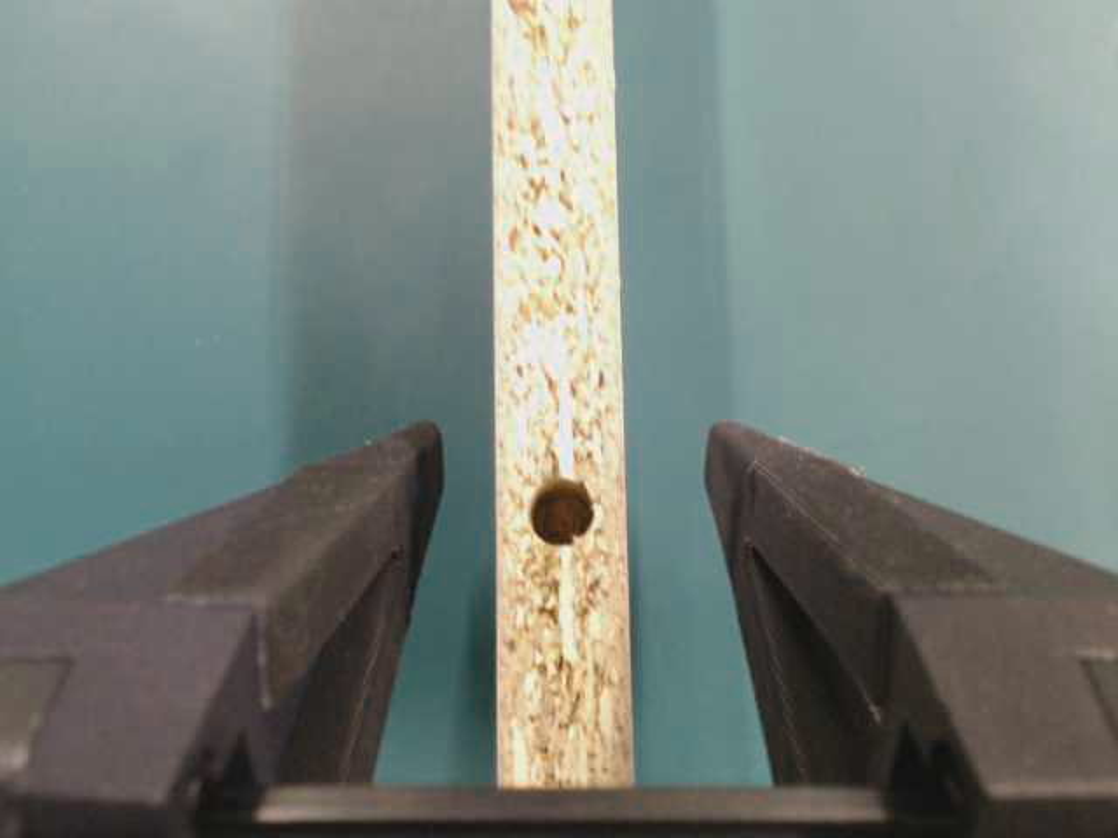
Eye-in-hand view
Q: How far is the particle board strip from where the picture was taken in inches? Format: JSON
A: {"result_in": 5.0}
